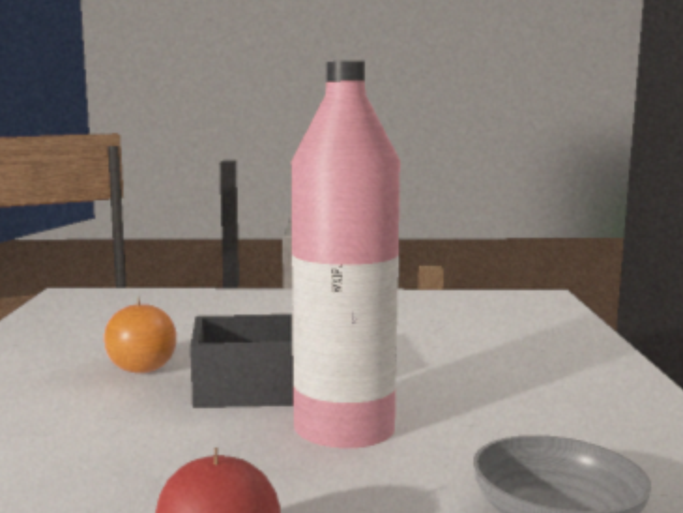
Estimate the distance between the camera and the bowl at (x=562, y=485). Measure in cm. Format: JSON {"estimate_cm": 59.0}
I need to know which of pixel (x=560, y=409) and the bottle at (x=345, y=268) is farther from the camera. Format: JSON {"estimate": "pixel (x=560, y=409)"}
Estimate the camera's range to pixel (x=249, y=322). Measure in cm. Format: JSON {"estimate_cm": 81.3}
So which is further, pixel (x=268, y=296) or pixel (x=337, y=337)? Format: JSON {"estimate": "pixel (x=268, y=296)"}
